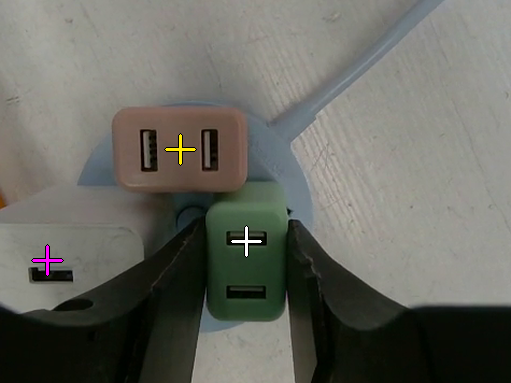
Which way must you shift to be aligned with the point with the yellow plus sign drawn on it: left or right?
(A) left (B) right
A
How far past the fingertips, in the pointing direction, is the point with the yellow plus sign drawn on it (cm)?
0.8 cm
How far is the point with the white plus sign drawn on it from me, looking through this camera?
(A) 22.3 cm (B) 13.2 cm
B
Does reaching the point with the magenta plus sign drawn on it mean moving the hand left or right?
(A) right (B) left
B
